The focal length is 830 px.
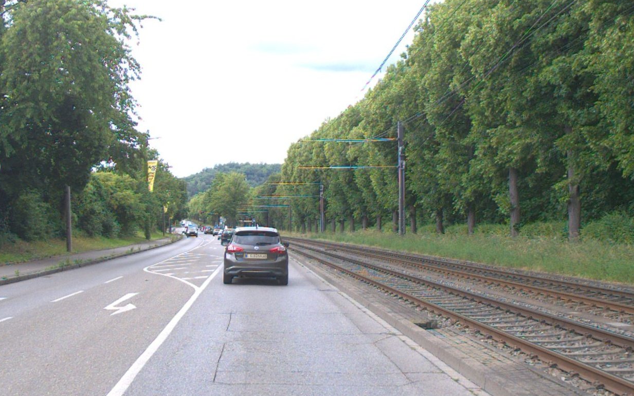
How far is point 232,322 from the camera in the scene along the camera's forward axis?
43.7ft

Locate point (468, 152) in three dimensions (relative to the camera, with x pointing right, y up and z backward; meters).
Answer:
(9.26, 2.64, -51.41)

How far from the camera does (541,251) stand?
3017 centimetres

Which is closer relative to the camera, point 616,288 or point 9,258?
point 616,288

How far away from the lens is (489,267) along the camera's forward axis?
3024 centimetres

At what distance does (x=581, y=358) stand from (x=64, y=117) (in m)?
32.7

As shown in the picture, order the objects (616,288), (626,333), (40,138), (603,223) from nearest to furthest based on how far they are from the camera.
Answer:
(626,333) → (616,288) → (603,223) → (40,138)

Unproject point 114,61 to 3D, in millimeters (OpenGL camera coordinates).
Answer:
(-9921, 6381, -40503)

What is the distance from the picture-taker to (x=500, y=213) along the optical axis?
48.9 metres

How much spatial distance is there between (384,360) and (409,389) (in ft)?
5.52

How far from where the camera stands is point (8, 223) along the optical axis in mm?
41992

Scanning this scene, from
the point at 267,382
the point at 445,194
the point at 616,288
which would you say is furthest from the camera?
the point at 445,194

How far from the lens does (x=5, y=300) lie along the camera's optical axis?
1811 centimetres

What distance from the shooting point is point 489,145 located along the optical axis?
42.9 metres

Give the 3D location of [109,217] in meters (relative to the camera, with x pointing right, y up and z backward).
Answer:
(-17.80, -1.59, -70.65)

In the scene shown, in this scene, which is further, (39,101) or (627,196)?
(39,101)

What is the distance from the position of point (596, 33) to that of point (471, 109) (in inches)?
636

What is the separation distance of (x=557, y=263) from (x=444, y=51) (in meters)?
19.0

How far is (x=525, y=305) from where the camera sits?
57.5 ft

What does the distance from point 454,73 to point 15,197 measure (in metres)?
23.7

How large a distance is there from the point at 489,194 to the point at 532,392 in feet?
140

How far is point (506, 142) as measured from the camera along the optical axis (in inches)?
1593

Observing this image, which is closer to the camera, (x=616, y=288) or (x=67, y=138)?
(x=616, y=288)
